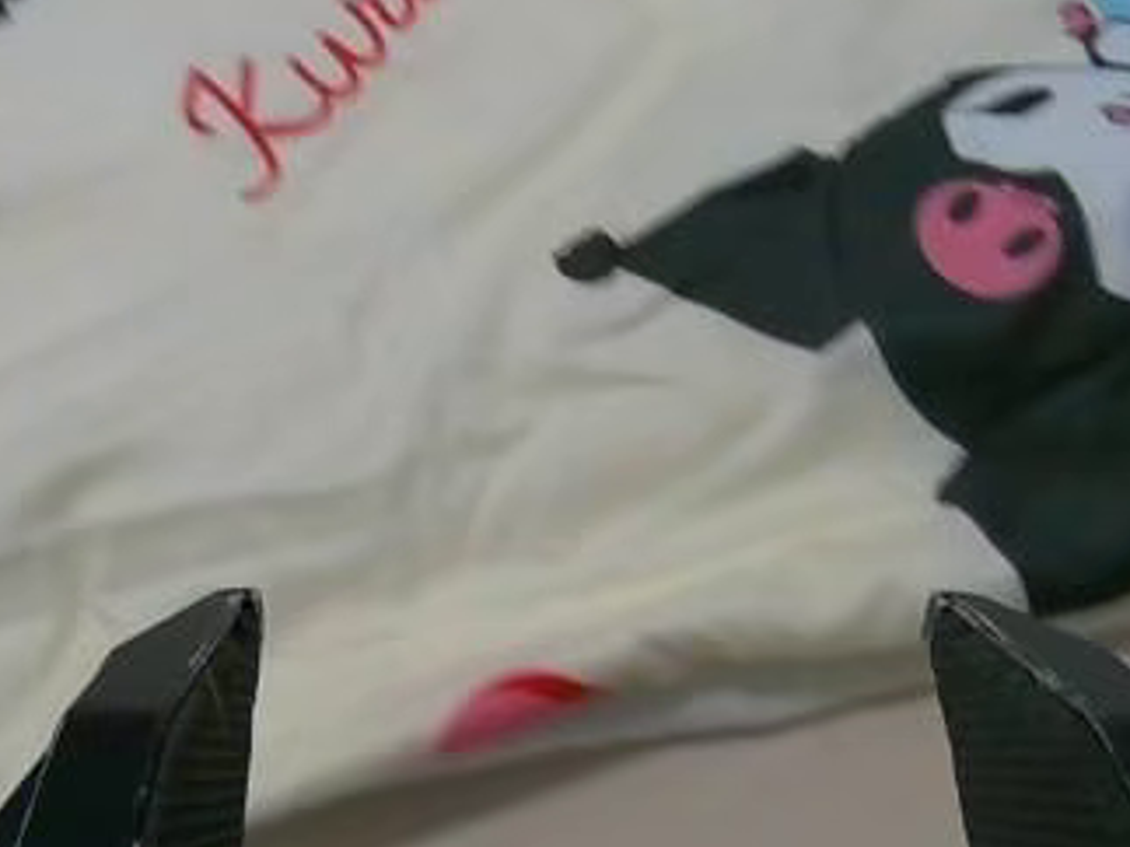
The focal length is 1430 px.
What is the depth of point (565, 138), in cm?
42.1
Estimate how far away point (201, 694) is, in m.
0.091
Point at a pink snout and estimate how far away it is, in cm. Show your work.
Location: (995, 243)
Edges: (918, 239), (1061, 239)
Size in pixels = 1061 - 918 = 143 px
Actual size ~ 3.9 cm
Depth = focal length * actual size / size in pixels = 1430 * 3.9 / 143 = 39.0 cm
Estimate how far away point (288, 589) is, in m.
0.373
